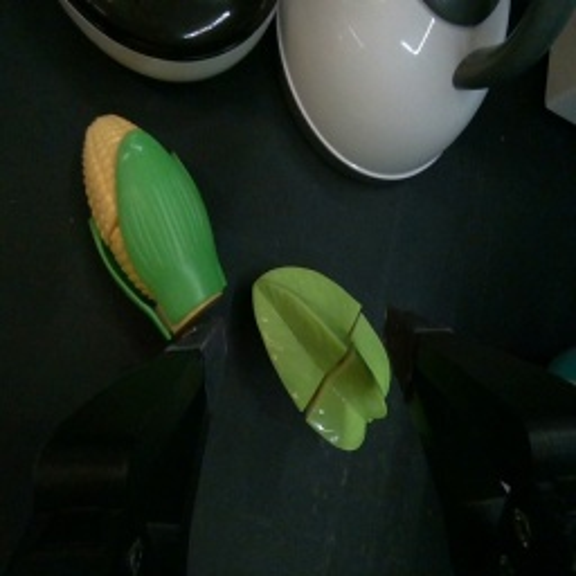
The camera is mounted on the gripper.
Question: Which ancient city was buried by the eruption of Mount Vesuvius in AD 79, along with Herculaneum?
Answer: Pompeii was buried by that eruption.

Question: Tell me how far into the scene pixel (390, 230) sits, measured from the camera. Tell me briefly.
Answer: The distance from the camera to pixel (390, 230) is 215 mm.

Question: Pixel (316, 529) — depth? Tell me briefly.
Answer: The picture puts pixel (316, 529) at a depth of 189 mm.

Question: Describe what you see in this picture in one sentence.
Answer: A toy corn cob in a green husk and a ridged yellow-green toy with a seam across it lie on a dark surface between black gripper fingers, with glossy white kitchen items behind them.

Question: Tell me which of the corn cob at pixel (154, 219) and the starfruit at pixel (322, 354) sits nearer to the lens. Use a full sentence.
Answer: Of the starfruit at pixel (322, 354) and the corn cob at pixel (154, 219), the one nearer the lens is the corn cob.

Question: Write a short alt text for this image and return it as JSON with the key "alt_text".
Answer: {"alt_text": "Toy produce on a dark tabletop in front of a robot gripper, with white kitchenware behind"}

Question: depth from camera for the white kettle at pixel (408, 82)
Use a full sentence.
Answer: Relative to the camera, the white kettle at pixel (408, 82) sits at a depth of 155 mm.

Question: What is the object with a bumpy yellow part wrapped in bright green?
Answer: It is a toy corn cob in its husk.

